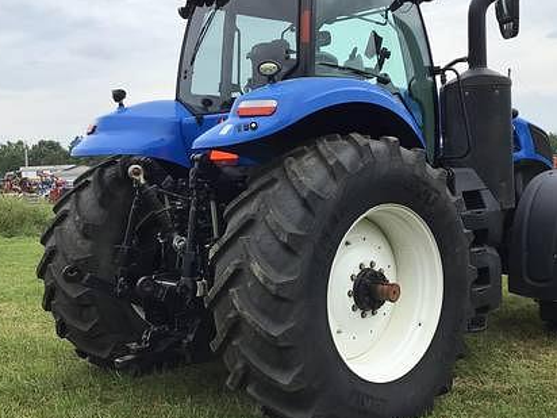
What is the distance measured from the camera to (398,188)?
3483 mm

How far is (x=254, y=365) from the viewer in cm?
301

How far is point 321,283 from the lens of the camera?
312 cm

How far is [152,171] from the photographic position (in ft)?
13.3

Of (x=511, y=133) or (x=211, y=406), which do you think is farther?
(x=511, y=133)

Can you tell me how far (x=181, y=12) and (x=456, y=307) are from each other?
2.63 metres

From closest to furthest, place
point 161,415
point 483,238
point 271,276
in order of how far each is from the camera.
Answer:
point 271,276
point 161,415
point 483,238

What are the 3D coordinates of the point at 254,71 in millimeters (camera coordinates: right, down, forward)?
(-138, -808, 4164)

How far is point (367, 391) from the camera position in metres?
3.30

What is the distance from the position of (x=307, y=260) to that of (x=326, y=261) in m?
0.12

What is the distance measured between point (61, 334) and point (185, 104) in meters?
1.62

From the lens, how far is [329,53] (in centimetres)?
390

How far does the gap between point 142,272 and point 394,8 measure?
2.25m

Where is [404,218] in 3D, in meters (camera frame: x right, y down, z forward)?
(0.66, 0.05, 3.67)

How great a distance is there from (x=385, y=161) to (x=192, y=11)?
6.40ft

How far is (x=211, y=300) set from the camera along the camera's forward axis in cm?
309

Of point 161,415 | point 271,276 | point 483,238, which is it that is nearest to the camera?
point 271,276

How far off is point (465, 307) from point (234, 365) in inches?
54.1

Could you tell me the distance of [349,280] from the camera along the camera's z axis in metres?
3.57

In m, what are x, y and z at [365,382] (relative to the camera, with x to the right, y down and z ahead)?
(0.41, 0.81, 3.34)

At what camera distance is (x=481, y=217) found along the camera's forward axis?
4427 mm

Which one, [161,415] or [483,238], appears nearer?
[161,415]

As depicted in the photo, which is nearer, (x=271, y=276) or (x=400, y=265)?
(x=271, y=276)
